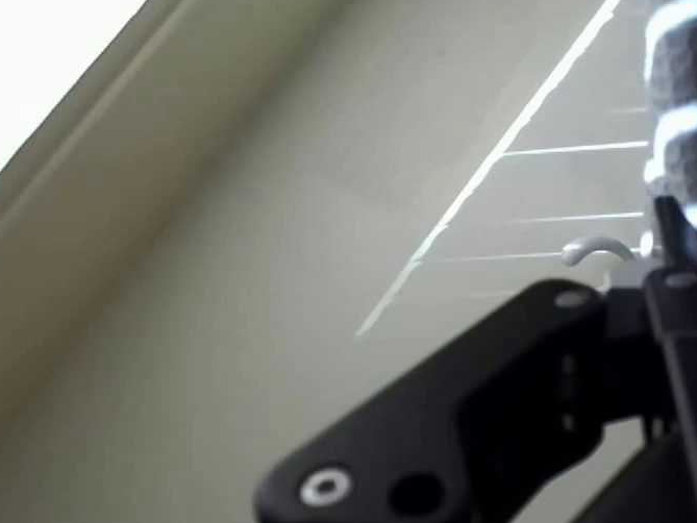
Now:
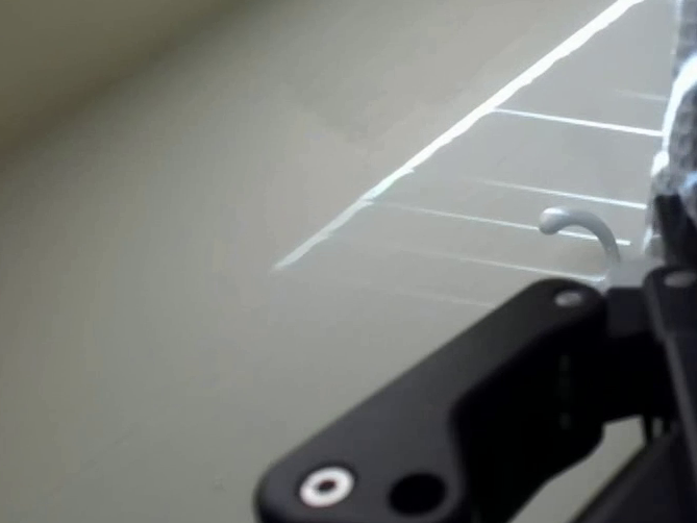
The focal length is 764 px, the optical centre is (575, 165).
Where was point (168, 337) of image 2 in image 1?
[288, 410]
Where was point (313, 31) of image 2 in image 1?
[330, 119]
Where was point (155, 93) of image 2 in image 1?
[216, 206]
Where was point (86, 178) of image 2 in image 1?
[185, 293]
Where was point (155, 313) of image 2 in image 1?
[272, 392]
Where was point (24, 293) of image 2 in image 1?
[167, 398]
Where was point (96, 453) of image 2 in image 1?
hidden
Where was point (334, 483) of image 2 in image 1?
on the gripper
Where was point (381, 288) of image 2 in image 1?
[446, 334]
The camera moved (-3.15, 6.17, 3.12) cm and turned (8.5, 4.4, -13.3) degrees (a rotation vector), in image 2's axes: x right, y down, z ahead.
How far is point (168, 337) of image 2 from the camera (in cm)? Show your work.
Same point in image 1: (288, 410)
Lens distortion: small
Corrected for the turn = (288, 410) rotated by (-8.5, -4.4, 13.3) degrees = (133, 464)
Disparity in y = 464 - 337 = 127 px
Pixels from centre = 464 - 165 = 299 px
Depth = (focal length · move down - pixels from centre · move ahead) / disparity = (764 · 6.17 - 299 · 3.12) / 127 = (4713.88 - 932.88) / 127 = 3781 / 127 = 29.8 cm
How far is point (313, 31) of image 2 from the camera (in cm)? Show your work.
Same point in image 1: (330, 119)
Lens distortion: small
Corrected for the turn = (330, 119) rotated by (-8.5, -4.4, 13.3) degrees = (269, 168)
Disparity in y = 168 - 31 = 137 px
Pixels from centre = 168 - 165 = 3 px
Depth = (focal length · move down - pixels from centre · move ahead) / disparity = (764 · 6.17 - 3 · 3.12) / 137 = (4713.88 - 9.36) / 137 = 4704.52 / 137 = 34.3 cm
